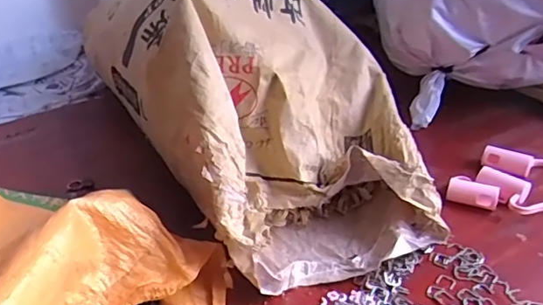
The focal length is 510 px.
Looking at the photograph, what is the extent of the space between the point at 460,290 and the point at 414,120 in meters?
0.340

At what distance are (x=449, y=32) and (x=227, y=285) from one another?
1.687 feet

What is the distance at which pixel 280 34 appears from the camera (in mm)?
756

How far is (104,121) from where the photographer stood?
3.116 feet

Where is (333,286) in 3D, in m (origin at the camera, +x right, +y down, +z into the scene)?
(0.073, 0.160, 0.612)

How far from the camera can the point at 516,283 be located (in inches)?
24.02

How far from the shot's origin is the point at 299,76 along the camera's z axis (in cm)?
71.8

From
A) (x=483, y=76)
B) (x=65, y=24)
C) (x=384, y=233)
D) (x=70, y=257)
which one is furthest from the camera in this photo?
(x=65, y=24)

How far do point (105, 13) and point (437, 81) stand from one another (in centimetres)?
60.0

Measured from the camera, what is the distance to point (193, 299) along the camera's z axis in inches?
23.15

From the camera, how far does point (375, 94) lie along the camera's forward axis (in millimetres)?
779

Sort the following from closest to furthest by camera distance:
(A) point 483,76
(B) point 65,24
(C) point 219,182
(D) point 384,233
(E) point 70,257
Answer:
(E) point 70,257, (C) point 219,182, (D) point 384,233, (A) point 483,76, (B) point 65,24

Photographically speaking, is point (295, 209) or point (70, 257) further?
point (295, 209)

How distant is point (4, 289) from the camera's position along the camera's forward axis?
42.2 centimetres

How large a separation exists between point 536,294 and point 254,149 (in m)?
0.377

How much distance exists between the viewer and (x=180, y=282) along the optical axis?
0.553 meters

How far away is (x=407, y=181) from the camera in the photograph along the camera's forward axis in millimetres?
629

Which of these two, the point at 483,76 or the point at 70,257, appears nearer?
the point at 70,257

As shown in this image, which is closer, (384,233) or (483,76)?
(384,233)

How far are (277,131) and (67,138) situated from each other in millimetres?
456

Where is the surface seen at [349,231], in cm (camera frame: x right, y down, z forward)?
(10.3, 10.5, 69.0)

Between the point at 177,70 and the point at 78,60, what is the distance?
24.65 inches

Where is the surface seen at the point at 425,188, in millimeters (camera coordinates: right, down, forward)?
(186, 44, 639)
